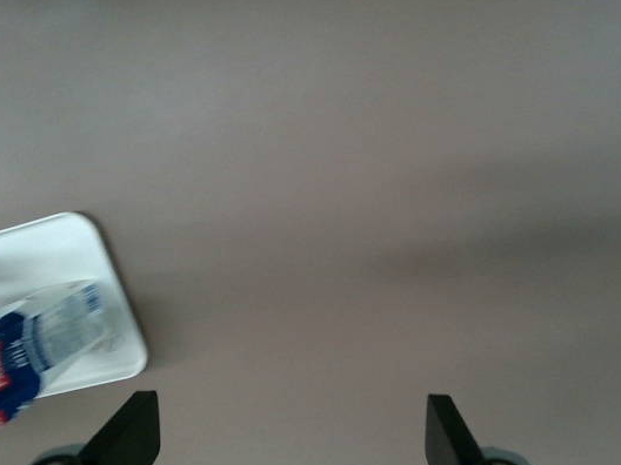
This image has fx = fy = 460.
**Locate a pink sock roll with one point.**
Can't see any pink sock roll

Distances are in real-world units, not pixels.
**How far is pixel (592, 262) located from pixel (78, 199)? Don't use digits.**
Fifty-eight centimetres

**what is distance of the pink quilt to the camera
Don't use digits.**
Not visible

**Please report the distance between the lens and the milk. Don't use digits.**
Forty-three centimetres

